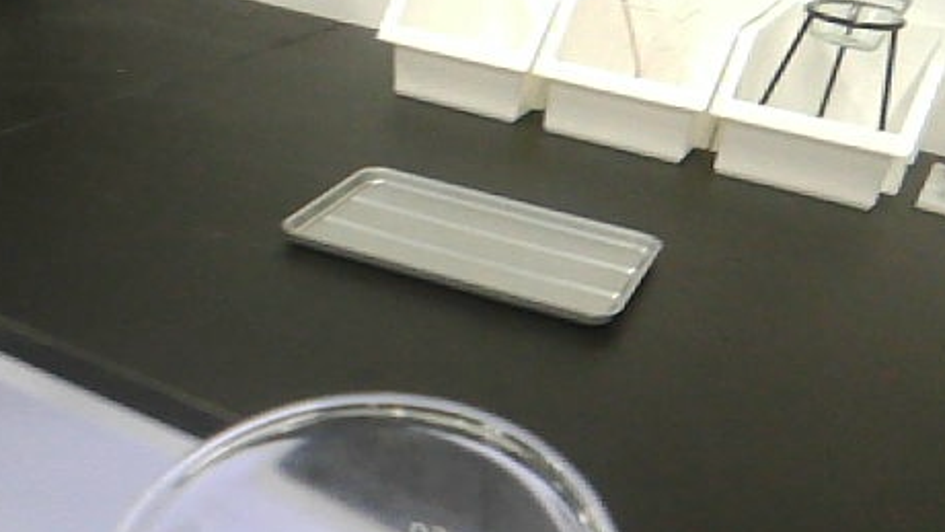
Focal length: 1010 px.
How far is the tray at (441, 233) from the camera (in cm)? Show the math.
True size ~ 23.9 cm
Edges: (315, 201), (637, 284)
Apparent size = sqrt((637 - 315)**2 + (284 - 201)**2) = 333 px
Depth = focal length * true size / apparent size = 1010 * 23.9 / 333 = 72.5 cm
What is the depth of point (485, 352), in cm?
60.0
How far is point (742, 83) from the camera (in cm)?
86.8
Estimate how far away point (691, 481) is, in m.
0.510
